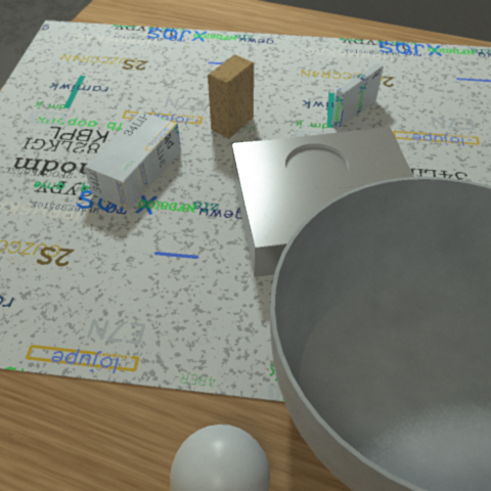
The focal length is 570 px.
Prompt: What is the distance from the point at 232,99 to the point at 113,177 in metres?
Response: 0.133 m

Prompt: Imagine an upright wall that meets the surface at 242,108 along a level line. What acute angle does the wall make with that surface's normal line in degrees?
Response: 90°

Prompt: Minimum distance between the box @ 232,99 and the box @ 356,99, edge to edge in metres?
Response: 0.077 m

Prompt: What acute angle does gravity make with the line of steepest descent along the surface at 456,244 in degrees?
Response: 13°

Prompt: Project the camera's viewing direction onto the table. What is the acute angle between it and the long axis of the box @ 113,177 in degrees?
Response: 28°

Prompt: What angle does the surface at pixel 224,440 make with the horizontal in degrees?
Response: 27°

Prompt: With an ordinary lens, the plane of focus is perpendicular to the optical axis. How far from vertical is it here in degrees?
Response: 51°

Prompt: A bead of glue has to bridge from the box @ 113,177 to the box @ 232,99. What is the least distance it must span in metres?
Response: 0.041 m

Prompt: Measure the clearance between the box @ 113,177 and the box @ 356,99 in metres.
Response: 0.150 m

